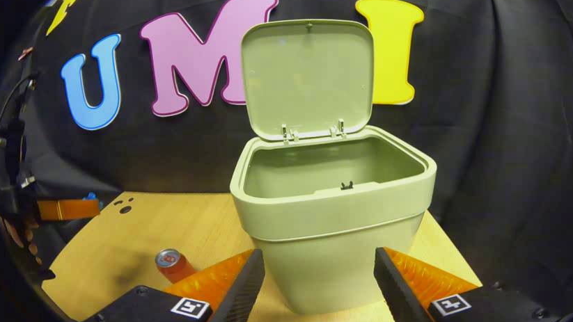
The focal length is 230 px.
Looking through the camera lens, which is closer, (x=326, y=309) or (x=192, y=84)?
(x=326, y=309)

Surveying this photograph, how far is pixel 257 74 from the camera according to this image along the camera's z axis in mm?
283

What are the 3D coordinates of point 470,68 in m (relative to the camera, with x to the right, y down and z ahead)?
(0.469, -0.280, 0.389)

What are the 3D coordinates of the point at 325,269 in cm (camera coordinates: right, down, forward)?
(3.8, 13.1, 21.1)

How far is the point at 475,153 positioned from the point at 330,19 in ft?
1.932

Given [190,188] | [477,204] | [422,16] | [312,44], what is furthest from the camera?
[190,188]

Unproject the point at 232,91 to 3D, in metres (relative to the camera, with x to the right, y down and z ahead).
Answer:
(-0.128, -0.178, 0.481)

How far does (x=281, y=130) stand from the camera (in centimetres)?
33.1

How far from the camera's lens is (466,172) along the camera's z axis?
1.782 feet

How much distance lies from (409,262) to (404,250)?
0.427 feet

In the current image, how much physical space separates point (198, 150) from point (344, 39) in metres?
0.493

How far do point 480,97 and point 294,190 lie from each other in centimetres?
58.6

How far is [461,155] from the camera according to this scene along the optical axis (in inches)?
20.98

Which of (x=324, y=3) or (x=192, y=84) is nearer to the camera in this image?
(x=324, y=3)

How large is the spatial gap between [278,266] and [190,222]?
47.4 cm

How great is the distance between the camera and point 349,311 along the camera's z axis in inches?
11.07

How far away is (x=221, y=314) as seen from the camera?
69 millimetres

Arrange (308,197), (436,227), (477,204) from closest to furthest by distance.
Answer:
(308,197) → (436,227) → (477,204)

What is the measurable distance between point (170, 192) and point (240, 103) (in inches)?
19.02

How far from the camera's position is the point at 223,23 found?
38.8 centimetres

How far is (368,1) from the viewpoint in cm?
33.7

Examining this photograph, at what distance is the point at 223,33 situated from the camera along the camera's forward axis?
0.401m

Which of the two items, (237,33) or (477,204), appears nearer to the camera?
(237,33)
